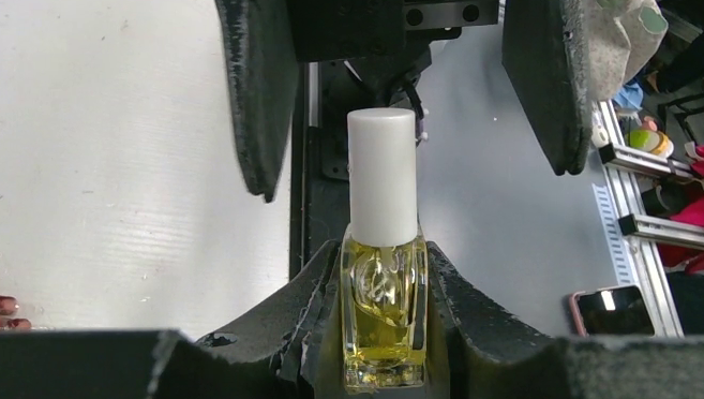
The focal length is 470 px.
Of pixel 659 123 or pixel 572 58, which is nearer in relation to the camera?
pixel 572 58

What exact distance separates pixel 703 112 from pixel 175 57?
3487 mm

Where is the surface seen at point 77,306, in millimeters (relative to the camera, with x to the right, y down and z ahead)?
(-200, 78, 357)

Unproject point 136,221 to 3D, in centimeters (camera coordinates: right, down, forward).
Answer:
(-17.6, 1.8, 39.8)

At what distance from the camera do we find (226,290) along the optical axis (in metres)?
0.41

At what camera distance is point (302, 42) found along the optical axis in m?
0.17

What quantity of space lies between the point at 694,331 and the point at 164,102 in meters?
1.04

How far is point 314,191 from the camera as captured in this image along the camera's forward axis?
1.581 feet

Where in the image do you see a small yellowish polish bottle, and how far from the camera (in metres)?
[383, 304], 0.111 metres

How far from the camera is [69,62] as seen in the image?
42.5cm

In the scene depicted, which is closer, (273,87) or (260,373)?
(260,373)

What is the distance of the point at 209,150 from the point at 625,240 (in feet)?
2.02

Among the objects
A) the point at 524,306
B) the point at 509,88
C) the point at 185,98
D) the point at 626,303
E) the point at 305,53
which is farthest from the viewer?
the point at 509,88

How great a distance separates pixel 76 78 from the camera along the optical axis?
42.2 cm

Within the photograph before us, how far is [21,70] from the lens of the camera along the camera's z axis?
0.41m

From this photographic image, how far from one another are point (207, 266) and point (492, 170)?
38.7 centimetres

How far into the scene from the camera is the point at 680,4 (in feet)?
8.57

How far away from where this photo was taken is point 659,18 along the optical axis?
2.230 feet
